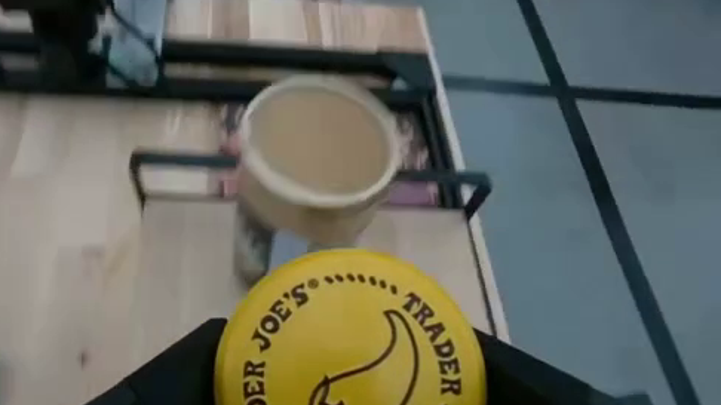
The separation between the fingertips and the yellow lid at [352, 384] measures 0.03 meters.
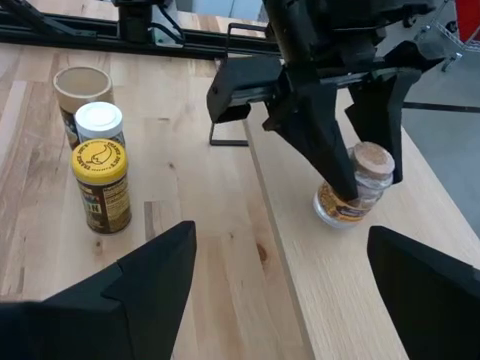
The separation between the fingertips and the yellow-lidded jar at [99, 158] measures 0.25 meters.
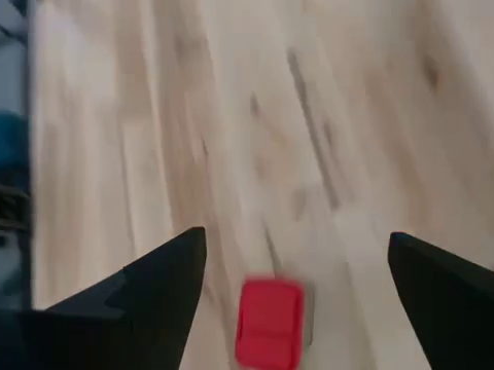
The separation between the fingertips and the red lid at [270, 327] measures 0.16 meters.
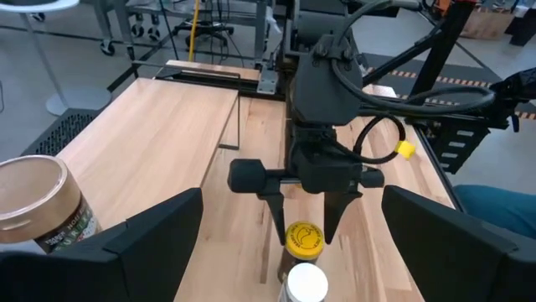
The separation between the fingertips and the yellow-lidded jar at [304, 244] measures 0.24 meters.
